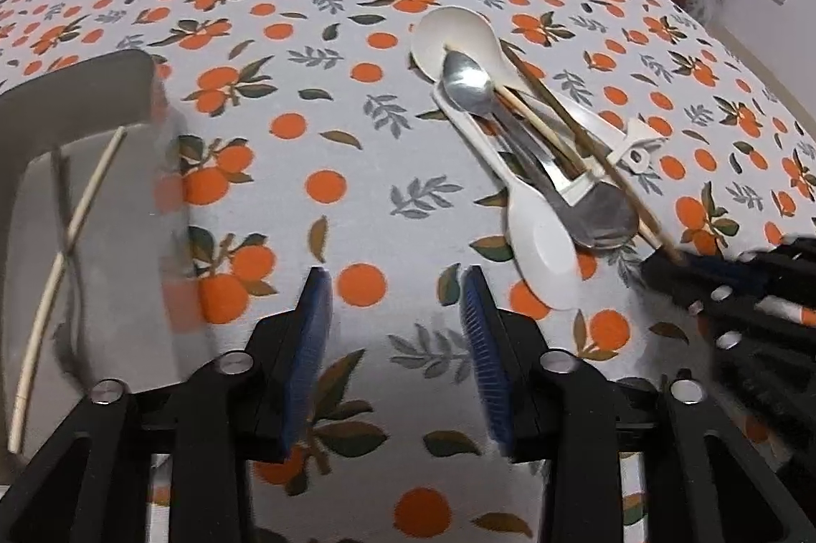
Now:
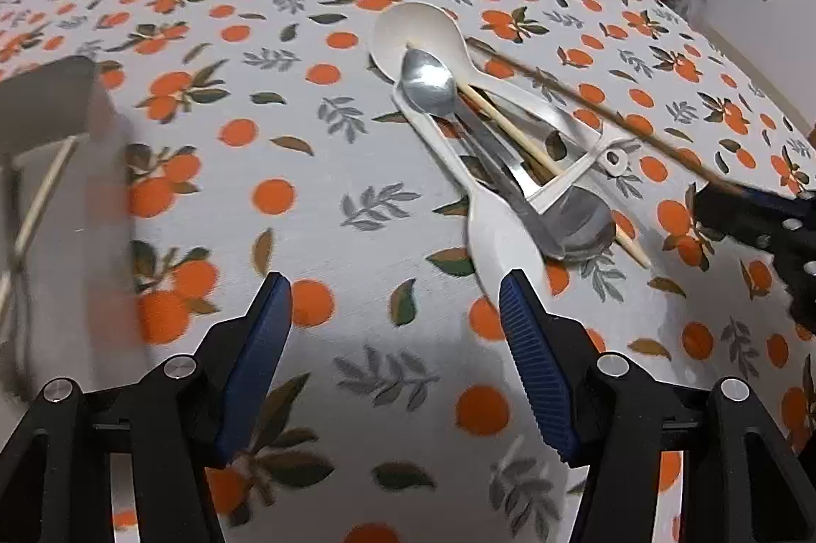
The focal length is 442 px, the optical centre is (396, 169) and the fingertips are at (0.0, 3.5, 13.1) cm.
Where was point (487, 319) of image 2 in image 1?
[525, 300]
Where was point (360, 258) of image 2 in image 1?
[409, 244]
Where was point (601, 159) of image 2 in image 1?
[625, 157]
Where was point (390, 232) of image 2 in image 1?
[436, 220]
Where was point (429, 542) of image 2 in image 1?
[473, 506]
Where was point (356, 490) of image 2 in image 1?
[406, 457]
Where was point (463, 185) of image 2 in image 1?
[502, 179]
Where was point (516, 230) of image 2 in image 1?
[551, 221]
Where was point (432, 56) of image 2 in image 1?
[470, 59]
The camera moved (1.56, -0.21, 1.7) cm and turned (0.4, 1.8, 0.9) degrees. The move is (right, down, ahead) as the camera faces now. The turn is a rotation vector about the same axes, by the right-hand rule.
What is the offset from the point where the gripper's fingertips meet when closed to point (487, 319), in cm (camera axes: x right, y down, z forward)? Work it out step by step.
Match in image 1: (525, 300)
Lens distortion: too large to triangulate
Depth by eye ≈ 17.3 cm
Right of the camera ≈ 3.7 cm
Down from the camera ≈ 6.2 cm
From the fingertips = (right, down, depth) - fingertips = (3.7, 6.2, 17.3) - (0.0, 3.5, 13.1) = (3.7, 2.7, 4.2) cm
Between the fingers? no
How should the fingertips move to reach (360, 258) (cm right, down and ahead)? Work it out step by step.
Match in image 1: (409, 244)
Lens distortion: small
Without the rotation = (409, 244) rotated by (-0.4, -1.8, -0.9) degrees = (396, 247)
Parallax in x = 396 - 360 = 36 px
Pixels from centre = 396 - 396 = 0 px
Depth = (focal length · move right - pixels from centre · move ahead) / parallax = (442 · 1.56 - 0 · 1.7) / 36 = (689.52 - 0) / 36 = 689.52 / 36 = 19.2 cm
Right of the camera = (x - centre x) · depth / focal length = (360 - 396) · 19.2 / 442 = -1.6 cm
Down from the camera = (y - centre y) · depth / focal length = (258 - 169) · 19.2 / 442 = 3.9 cm
From the fingertips = (right, down, depth) - fingertips = (-1.6, 3.9, 19.2) - (0.0, 3.5, 13.1) = (-1.6, 0.4, 6.1) cm
Between the fingers? no
